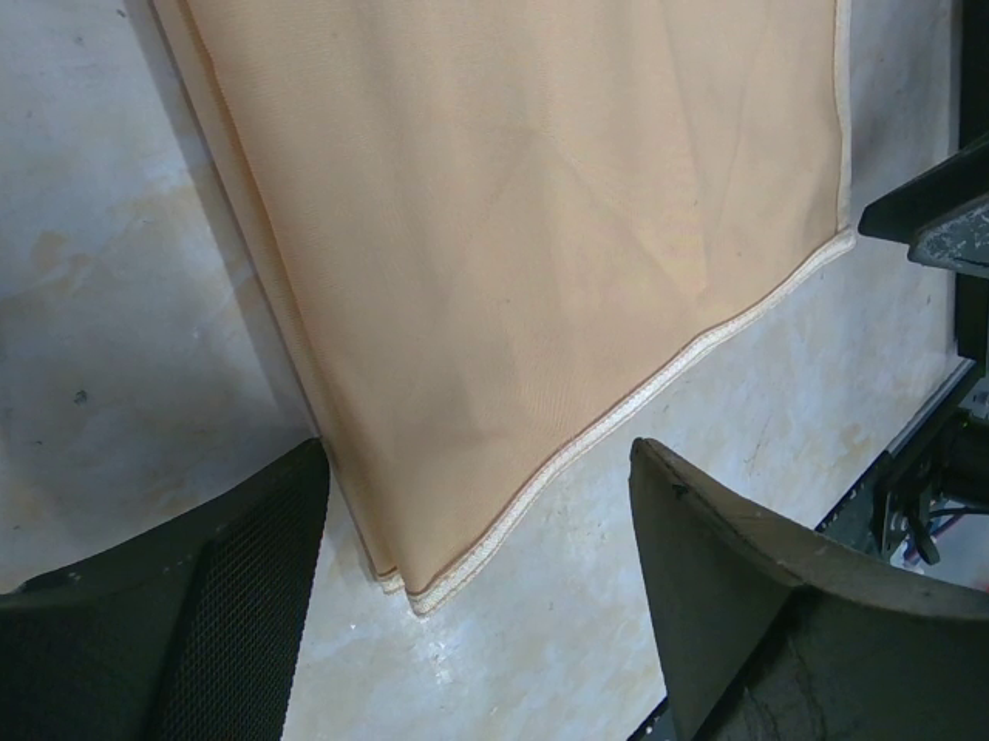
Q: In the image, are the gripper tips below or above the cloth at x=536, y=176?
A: Below.
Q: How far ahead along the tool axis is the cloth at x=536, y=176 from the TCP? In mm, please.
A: 66 mm.
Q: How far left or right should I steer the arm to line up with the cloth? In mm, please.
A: Right 15 mm.
